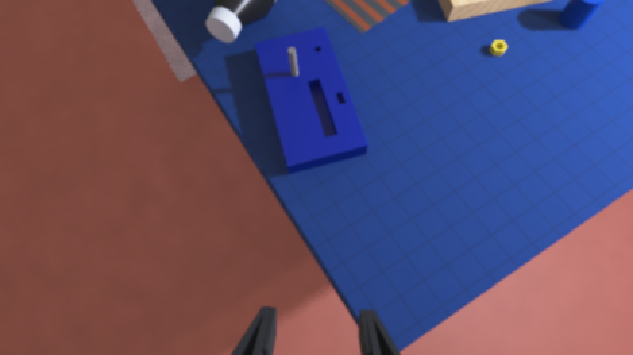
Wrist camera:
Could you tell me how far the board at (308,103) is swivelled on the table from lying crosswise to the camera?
75°
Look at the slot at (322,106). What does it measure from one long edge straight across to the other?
1.1 centimeters
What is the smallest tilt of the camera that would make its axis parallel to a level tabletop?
66°
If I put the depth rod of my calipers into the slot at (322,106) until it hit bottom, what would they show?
1.1 centimeters
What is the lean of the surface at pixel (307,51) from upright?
89°
